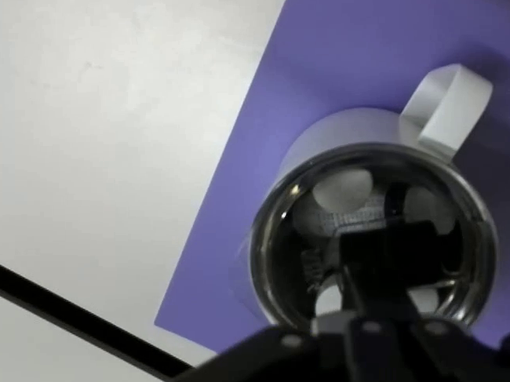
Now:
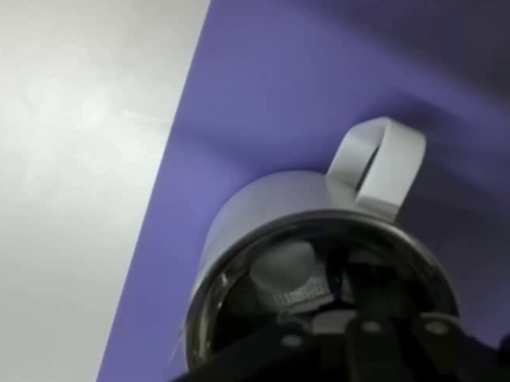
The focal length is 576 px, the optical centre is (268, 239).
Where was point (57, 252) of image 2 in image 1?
[149, 162]
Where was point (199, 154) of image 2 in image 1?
[286, 83]
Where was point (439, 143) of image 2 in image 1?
[506, 94]
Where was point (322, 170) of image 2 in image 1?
[397, 110]
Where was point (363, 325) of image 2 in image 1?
on the gripper
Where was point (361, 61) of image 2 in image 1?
[448, 7]
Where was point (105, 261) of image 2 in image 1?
[189, 174]
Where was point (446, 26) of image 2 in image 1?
out of view
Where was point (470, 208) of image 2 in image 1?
out of view
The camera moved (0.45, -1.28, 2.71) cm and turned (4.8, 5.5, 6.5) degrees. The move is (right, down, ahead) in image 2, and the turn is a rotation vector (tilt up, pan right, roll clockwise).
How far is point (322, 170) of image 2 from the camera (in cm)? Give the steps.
Match in image 1: (397, 110)
Lens distortion: small
Corrected for the turn = (397, 110) rotated by (-4.8, -5.5, -6.5) degrees = (326, 151)
Disparity in y = 151 − 170 = -19 px
Pixels from centre = 151 − 239 = -88 px
Depth = (focal length × move down − pixels from centre × move ahead) / disparity = (576 × (-1.28) − (-88) × 2.71) / (-19) = (-737.28 − (-238.48)) / (-19) = -498.8 / (-19) = 26.3 cm
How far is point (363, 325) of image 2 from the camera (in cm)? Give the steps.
Match in image 1: it moves with the camera, so can't triangulate
Depth ≈ 12.7 cm
